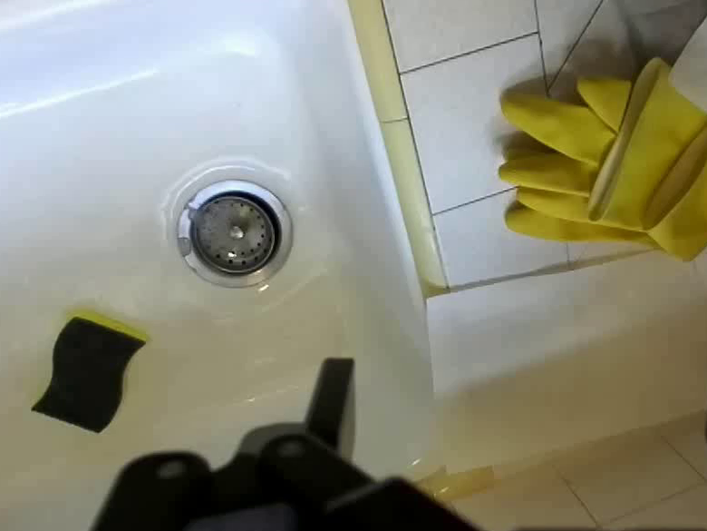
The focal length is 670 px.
the sponge at pixel (99, 342) size along longest axis: 11.6 cm.
the sponge at pixel (99, 342) range from camera: 65.3 cm.
